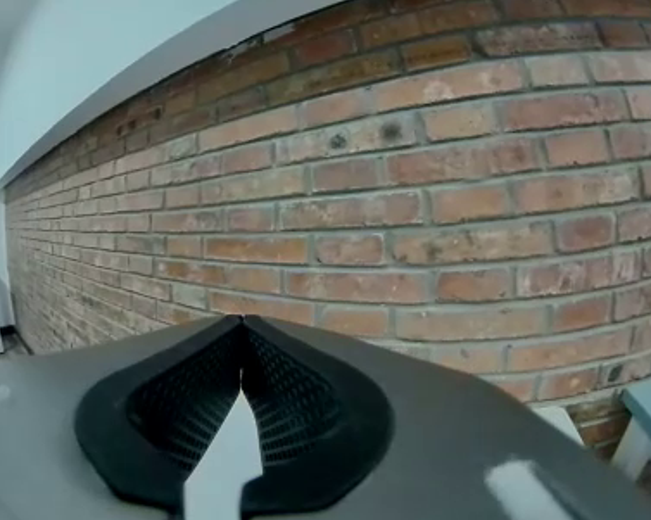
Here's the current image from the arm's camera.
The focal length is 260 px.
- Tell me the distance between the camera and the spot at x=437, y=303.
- ~402mm
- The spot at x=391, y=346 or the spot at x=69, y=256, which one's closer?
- the spot at x=391, y=346
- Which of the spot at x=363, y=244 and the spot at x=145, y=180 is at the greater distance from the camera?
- the spot at x=145, y=180
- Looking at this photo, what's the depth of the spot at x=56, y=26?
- ~362mm
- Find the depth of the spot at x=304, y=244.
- ~437mm
